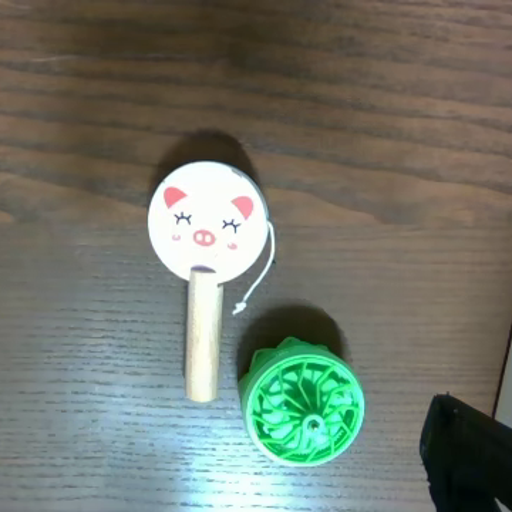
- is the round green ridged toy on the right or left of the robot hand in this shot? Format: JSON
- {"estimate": "right"}
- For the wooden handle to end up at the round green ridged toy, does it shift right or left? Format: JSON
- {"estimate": "right"}
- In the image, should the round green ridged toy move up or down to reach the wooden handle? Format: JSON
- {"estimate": "up"}
